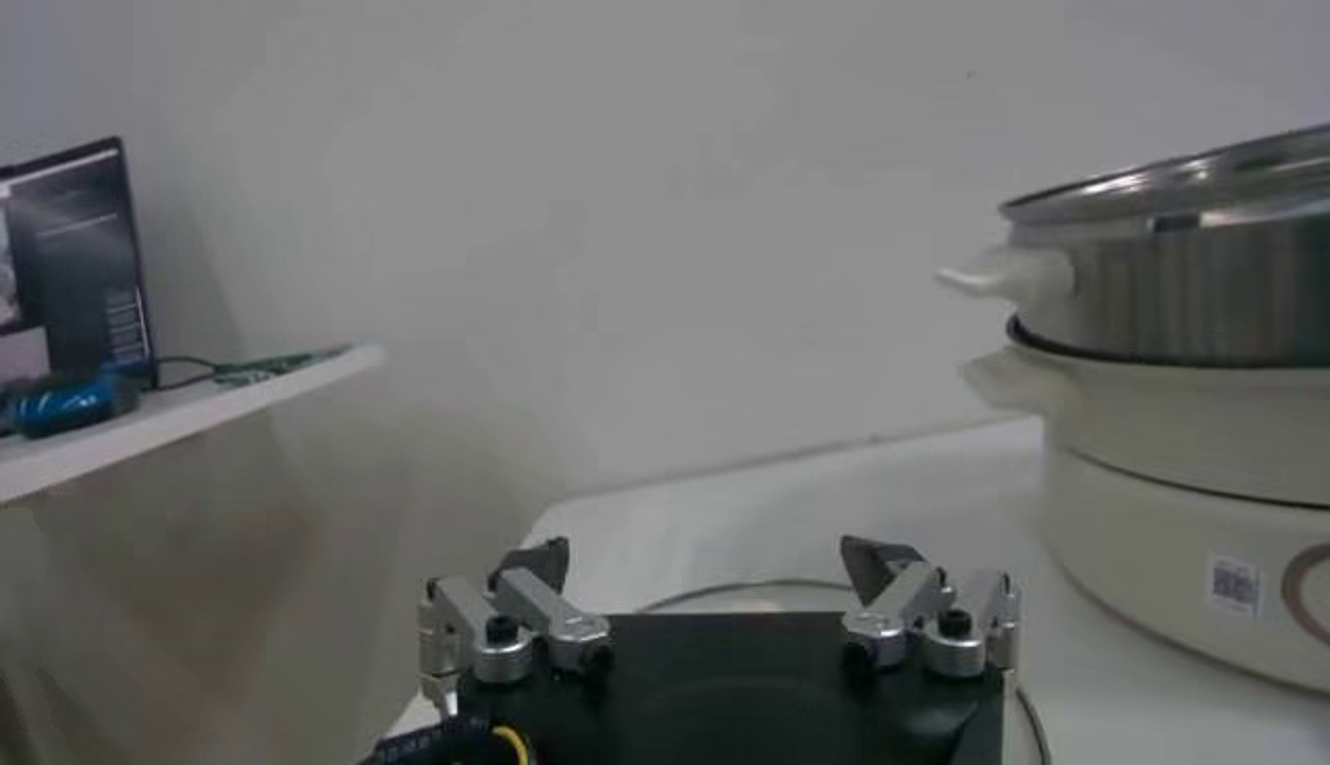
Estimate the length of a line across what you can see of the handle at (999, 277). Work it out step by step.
Real size ~ 6.9 cm
Opposite edges: (936, 277), (1073, 277)
Size in pixels = 1073 - 936 = 137 px
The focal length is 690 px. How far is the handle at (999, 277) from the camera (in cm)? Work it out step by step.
Depth = focal length * real size / size in pixels = 690 * 6.9 / 137 = 34.8 cm
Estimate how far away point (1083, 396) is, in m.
0.326
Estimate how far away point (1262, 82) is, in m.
0.574
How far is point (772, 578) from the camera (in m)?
0.480
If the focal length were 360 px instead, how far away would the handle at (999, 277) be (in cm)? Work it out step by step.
Depth = focal length * real size / size in pixels = 360 * 6.9 / 137 = 18.1 cm
